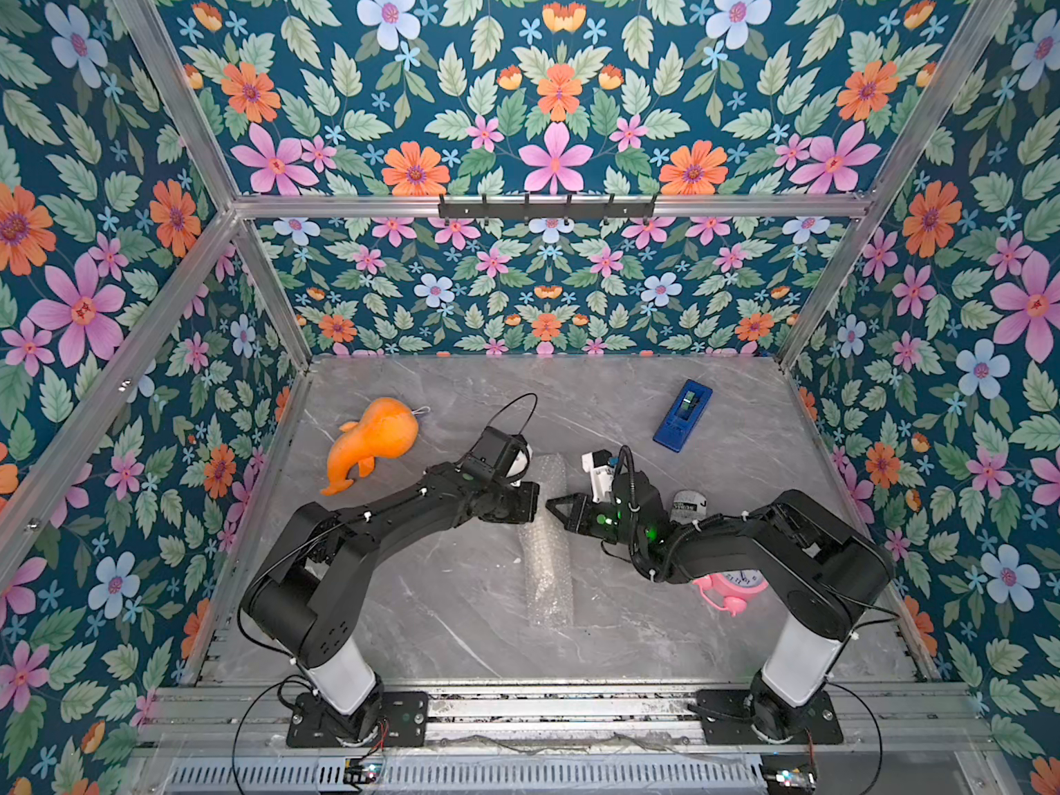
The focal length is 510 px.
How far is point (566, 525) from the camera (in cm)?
82.6
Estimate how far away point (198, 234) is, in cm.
88.3
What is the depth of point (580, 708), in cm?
76.8
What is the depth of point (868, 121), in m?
0.852
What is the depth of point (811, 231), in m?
1.011
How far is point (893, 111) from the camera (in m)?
0.839
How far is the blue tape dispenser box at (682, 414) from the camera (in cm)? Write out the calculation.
Edge pixels: (665, 447), (700, 382)
True size ≈ 16.4 cm
Size in the image = √((700 - 665)² + (447 - 382)²) = 74 px
Depth = focal length · true size / size in the image = 510 · 16.4 / 74 = 113.0 cm
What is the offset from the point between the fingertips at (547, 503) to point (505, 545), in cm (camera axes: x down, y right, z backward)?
7.8, -7.7, -1.2
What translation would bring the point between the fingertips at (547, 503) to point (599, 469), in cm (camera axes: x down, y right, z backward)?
-6.8, 8.4, 5.2
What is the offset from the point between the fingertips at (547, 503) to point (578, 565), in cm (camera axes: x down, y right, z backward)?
10.9, 5.4, 1.1
